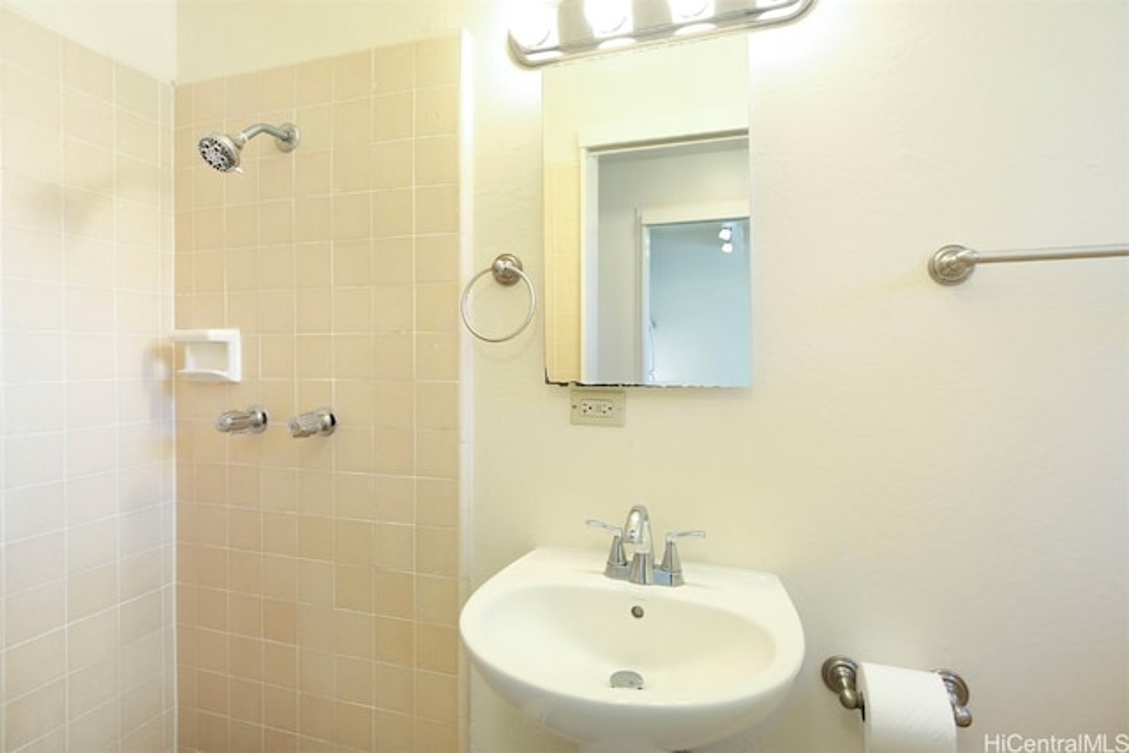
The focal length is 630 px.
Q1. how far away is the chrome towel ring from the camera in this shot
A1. 119.3 centimetres

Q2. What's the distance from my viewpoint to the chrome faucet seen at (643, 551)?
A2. 104.1 centimetres

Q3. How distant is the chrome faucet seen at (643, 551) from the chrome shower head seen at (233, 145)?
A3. 100.6 centimetres

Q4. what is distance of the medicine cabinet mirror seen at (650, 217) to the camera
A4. 112.7 centimetres

